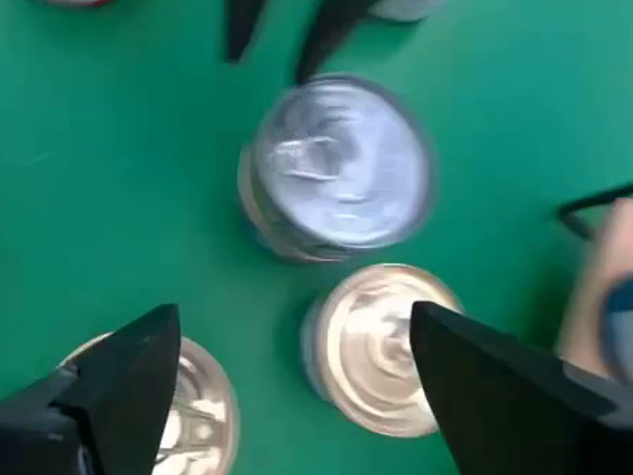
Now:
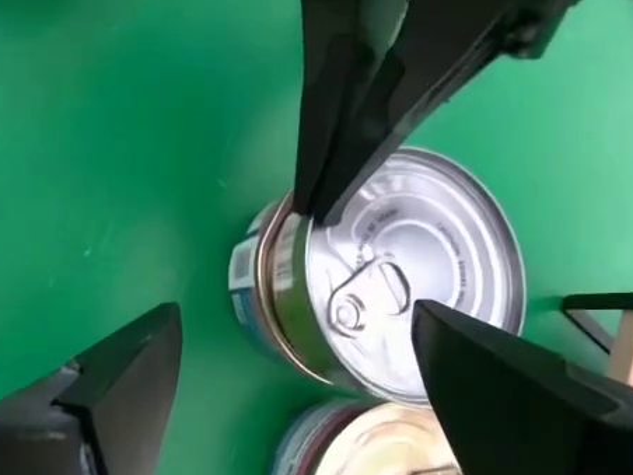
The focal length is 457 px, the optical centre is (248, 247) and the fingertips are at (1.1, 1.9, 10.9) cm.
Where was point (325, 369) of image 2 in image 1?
[317, 249]
